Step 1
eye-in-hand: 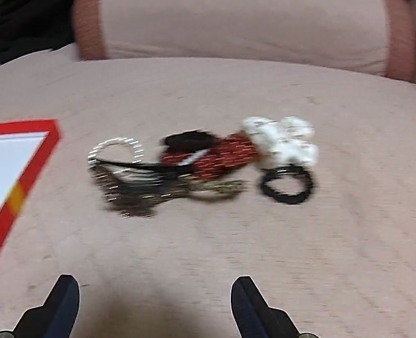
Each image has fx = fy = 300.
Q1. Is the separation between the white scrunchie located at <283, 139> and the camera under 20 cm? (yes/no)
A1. No.

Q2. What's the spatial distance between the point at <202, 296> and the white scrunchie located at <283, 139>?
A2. 17.9 cm.

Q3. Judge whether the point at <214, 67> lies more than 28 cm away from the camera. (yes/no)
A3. Yes.

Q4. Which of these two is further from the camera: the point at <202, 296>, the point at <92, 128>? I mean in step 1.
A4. The point at <92, 128>.

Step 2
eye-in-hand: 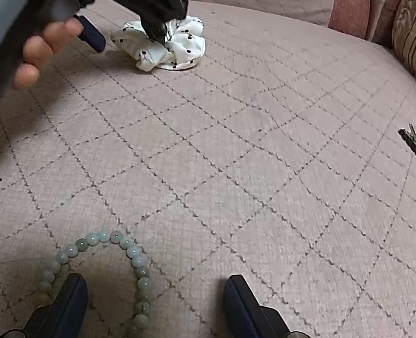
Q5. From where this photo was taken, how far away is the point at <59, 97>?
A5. 20.8 cm.

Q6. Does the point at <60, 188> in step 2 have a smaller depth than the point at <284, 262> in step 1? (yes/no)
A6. Yes.

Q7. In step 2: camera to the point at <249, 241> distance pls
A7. 13.9 cm.

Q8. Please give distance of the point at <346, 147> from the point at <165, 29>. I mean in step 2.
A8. 17.2 cm.

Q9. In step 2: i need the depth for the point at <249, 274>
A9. 12.6 cm.

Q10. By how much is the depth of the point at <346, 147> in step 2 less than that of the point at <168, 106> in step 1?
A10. 20.9 cm.

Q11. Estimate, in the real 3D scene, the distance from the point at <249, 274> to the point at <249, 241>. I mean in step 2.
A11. 1.7 cm.

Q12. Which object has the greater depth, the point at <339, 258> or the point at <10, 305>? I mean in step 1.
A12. The point at <339, 258>.

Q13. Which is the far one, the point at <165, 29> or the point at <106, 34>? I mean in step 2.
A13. The point at <106, 34>.

